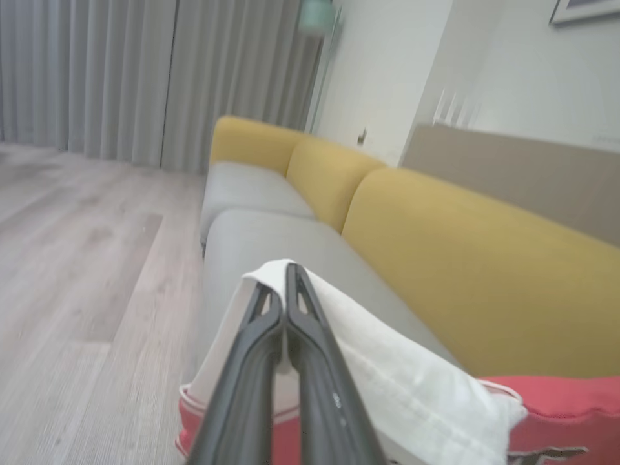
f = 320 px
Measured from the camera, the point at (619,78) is 1099 millimeters away.
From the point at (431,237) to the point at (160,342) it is 927 millimeters.
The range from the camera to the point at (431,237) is 976 millimeters.
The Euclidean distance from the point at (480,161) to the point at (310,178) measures 998 millimeters.
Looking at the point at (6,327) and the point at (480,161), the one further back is the point at (480,161).
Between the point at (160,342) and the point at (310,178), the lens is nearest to the point at (160,342).
